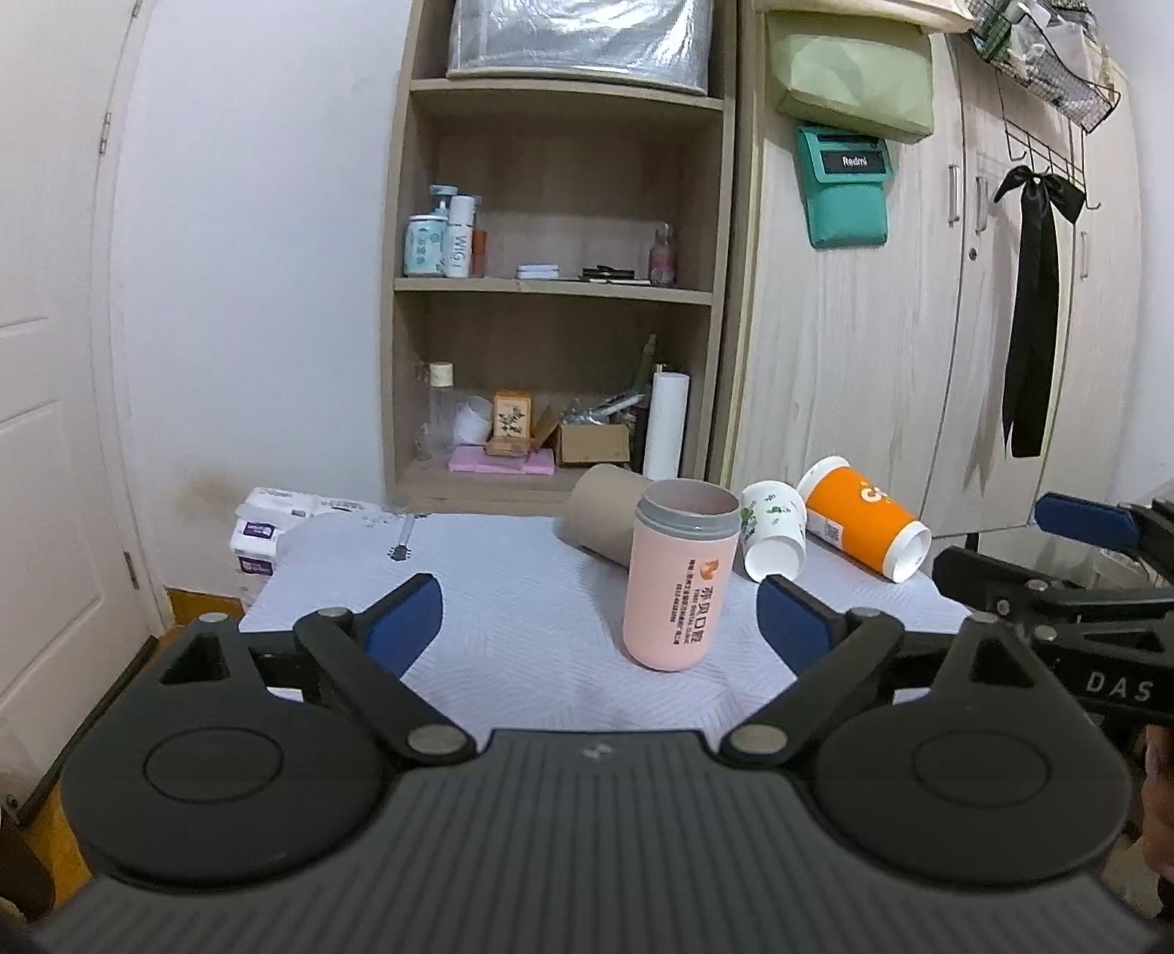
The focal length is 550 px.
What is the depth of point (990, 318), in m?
0.74
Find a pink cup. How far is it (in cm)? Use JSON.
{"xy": [679, 580], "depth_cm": 29.7}
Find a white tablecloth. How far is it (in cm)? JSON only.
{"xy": [514, 624], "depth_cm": 36.3}
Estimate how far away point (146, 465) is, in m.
1.07
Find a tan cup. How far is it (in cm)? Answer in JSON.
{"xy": [602, 514], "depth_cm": 43.6}
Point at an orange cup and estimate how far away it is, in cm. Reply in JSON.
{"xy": [863, 522], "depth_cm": 46.7}
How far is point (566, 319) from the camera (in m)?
1.02
